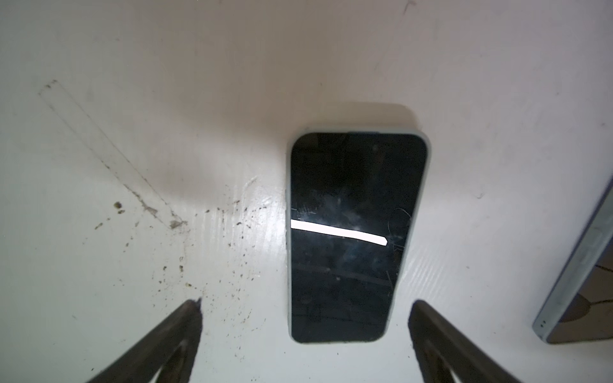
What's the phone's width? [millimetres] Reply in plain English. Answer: About 75 millimeters, judging by the image.
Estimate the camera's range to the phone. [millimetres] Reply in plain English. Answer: The camera is 116 millimeters from the phone.
